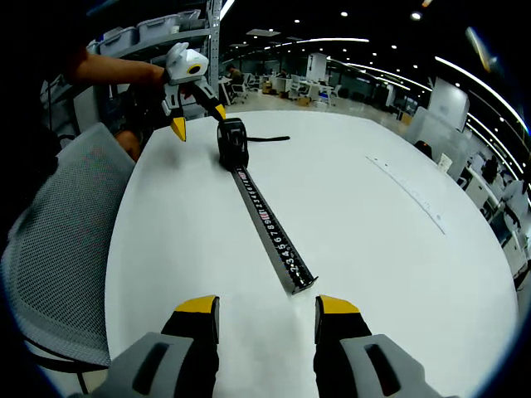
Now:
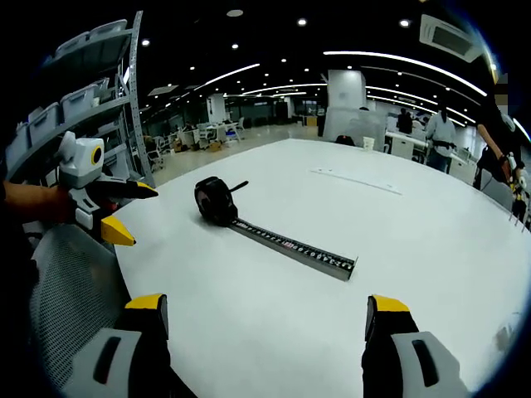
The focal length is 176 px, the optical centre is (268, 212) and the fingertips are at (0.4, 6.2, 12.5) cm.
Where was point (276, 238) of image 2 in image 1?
[260, 202]
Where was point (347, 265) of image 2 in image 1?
[302, 277]
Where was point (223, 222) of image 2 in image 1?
[227, 164]
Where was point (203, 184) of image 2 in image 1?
[222, 122]
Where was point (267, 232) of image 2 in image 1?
[257, 192]
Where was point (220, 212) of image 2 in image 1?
[229, 154]
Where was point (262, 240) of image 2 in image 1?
[247, 197]
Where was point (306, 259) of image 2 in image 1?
[268, 241]
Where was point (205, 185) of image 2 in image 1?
[223, 124]
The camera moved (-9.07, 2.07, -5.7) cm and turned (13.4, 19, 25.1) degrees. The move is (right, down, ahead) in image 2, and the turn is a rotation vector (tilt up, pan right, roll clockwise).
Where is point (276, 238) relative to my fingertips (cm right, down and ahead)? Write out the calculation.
Same point in image 1: (260, 202)
Lens distortion: small
With the camera's turn undone = (260, 202) rotated by (-13.4, -19, -25.1) degrees = (205, 262)
Parallax in x = 205 - 276 = -71 px
Pixels from centre = 205 - 268 = -63 px
Depth = (focal length × move right - pixels from centre × move ahead) / parallax = (176 × (-9.07) - (-63) × (-5.7)) / (-71) = (-1596.32 - 359.1) / (-71) = -1955.42 / (-71) = 27.5 cm
Right of the camera ≈ 1.4 cm
Down from the camera ≈ 4.2 cm
Offset = (right, down, depth) - fingertips = (1.4, 4.2, 27.5) - (0.4, 6.2, 12.5) = (1.0, -2.0, 15.0) cm
Would the fingertips close on that exact spot? no
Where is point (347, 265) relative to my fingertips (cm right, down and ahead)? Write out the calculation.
Same point in image 1: (302, 277)
Lens distortion: too large to triangulate
Depth by eye ≈ 20.7 cm
Right of the camera ≈ 10.5 cm
Down from the camera ≈ 7.0 cm
Offset = (right, down, depth) - fingertips = (10.5, 7.0, 20.7) - (0.4, 6.2, 12.5) = (10.1, 0.8, 8.2) cm
Would the fingertips close on that exact spot? no
